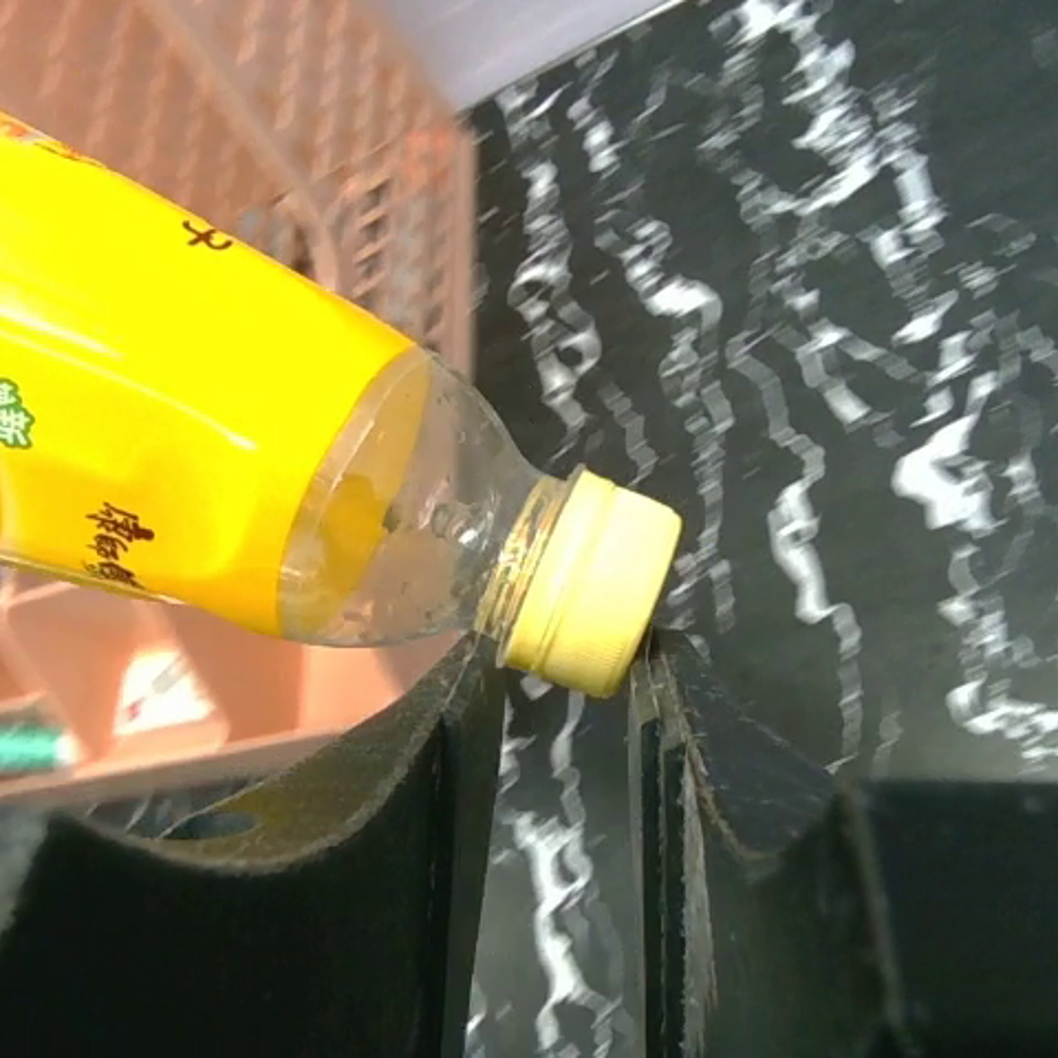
1. The yellow cap at pixel x=607, y=556 is the destination. Which way should the yellow plastic juice bottle at pixel x=9, y=369 be pushed: left or right?
right
2. Should the yellow plastic juice bottle at pixel x=9, y=369 go down or up in the frame in order to reach the yellow cap at pixel x=607, y=556?
down
3. Quick one: the yellow cap at pixel x=607, y=556 wider than 0.03 m?
no
